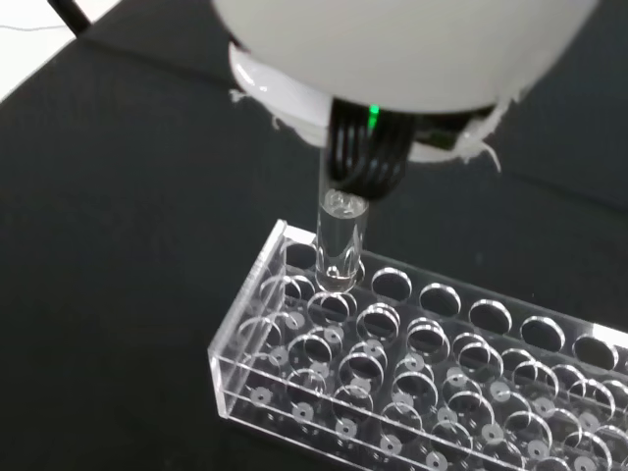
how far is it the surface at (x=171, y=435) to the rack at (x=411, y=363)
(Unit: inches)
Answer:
5.1 in.
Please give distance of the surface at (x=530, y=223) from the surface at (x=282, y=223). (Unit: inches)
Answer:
7.4 in.
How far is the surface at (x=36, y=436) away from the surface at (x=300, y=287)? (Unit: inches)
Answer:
6.1 in.
